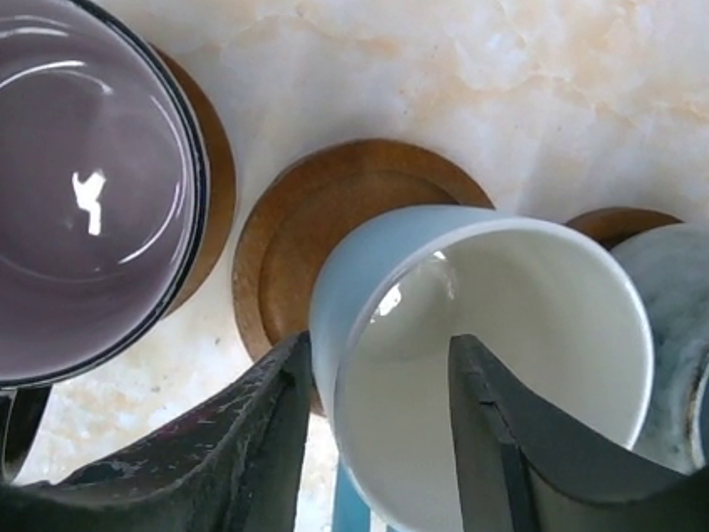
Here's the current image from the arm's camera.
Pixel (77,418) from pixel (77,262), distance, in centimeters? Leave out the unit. 6.1
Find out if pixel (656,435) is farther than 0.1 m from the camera Yep.
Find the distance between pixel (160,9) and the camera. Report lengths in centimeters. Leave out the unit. 22.8
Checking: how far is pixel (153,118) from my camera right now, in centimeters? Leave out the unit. 22.3
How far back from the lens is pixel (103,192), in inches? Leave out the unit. 8.9
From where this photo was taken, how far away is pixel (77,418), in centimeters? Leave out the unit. 24.8
